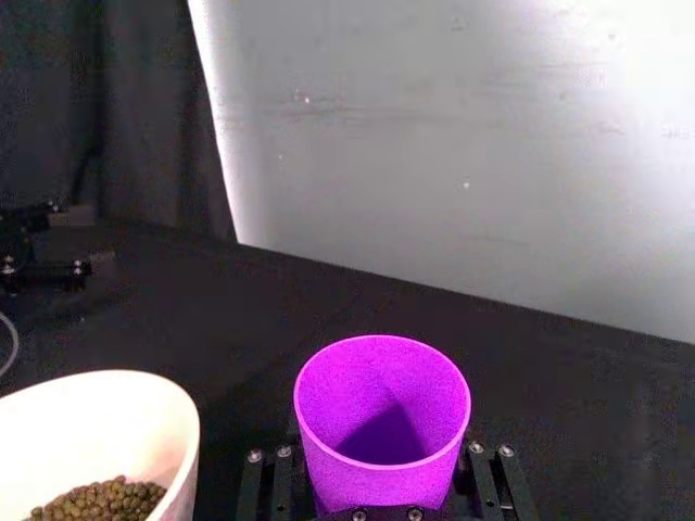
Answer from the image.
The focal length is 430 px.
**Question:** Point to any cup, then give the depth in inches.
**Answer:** 382,417, 6.5 in

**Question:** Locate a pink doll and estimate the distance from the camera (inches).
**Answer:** I don't see a pink doll.

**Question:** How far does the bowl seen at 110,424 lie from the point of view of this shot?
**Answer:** Looks like 9.2 in.

